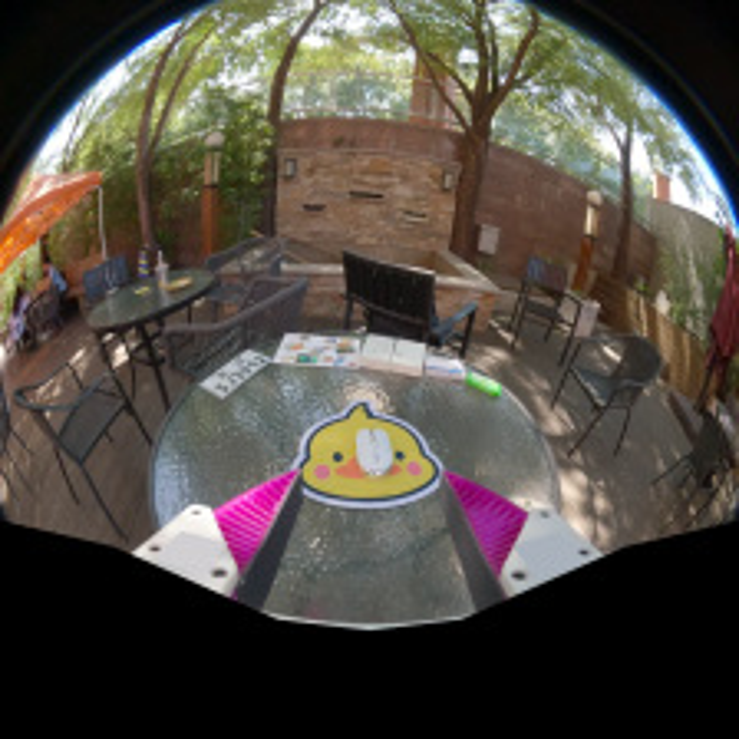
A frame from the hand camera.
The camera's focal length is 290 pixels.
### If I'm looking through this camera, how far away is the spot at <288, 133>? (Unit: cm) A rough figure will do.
313

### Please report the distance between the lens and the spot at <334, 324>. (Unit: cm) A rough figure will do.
249

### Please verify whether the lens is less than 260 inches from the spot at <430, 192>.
yes

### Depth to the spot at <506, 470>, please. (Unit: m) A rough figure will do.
0.46

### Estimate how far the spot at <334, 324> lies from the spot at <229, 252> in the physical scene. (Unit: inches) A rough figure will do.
43

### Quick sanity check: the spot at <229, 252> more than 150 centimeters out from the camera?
yes

